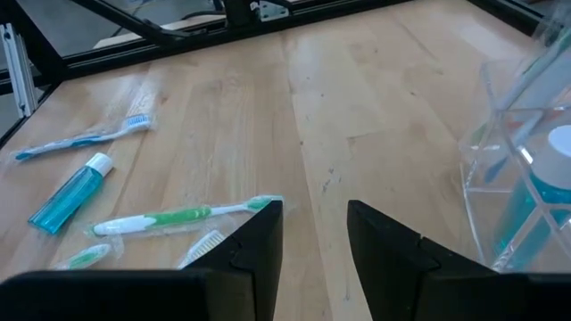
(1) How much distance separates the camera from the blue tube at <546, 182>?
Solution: about 13.0 centimeters
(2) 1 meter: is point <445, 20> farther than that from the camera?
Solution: no
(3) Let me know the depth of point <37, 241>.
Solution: about 27.0 centimeters
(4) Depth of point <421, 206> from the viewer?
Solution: about 22.1 centimeters
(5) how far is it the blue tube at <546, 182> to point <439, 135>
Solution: about 14.3 centimeters
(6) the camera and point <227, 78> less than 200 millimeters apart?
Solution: no
